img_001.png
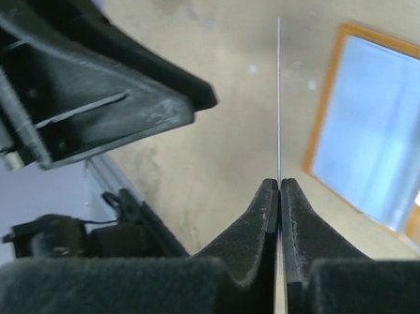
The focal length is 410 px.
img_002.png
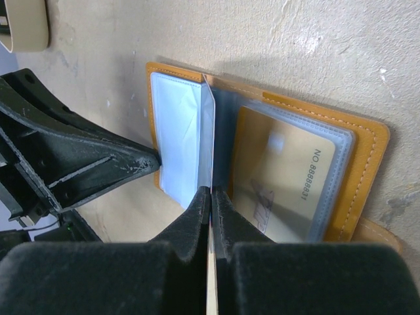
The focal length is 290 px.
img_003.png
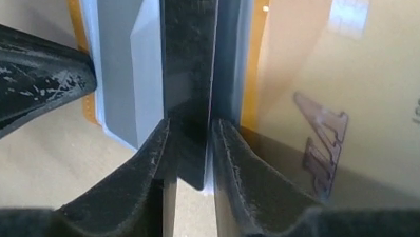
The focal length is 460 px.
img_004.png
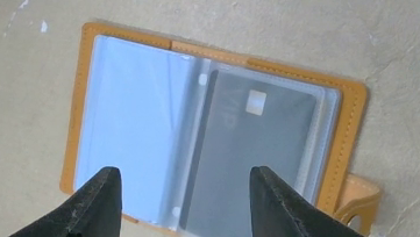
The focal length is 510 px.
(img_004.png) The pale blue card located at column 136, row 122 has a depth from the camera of 0.276 m.
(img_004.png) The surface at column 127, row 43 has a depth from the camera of 0.272 m.
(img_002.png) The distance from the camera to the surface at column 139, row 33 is 0.212 m.
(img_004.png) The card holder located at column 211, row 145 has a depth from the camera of 0.261 m.
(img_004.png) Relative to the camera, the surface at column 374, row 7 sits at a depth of 0.225 m.
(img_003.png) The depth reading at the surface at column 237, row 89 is 0.137 m.
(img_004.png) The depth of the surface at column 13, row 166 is 0.327 m.
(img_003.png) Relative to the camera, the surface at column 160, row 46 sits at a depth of 0.146 m.
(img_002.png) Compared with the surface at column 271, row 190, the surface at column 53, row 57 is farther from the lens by 0.229 m.
